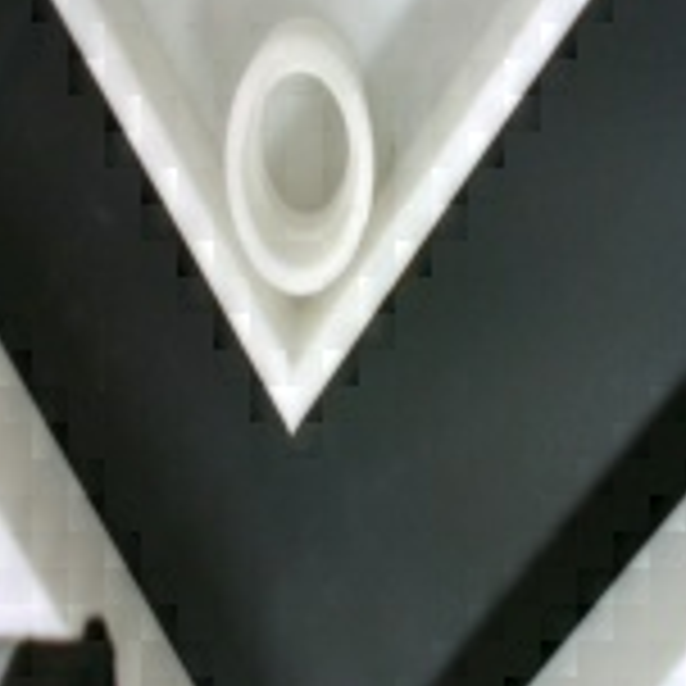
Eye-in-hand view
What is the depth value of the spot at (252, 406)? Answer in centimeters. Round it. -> ~19 centimeters
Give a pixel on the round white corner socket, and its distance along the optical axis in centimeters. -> (302, 156), 17 centimeters
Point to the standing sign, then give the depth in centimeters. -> I can't spot any standing sign.
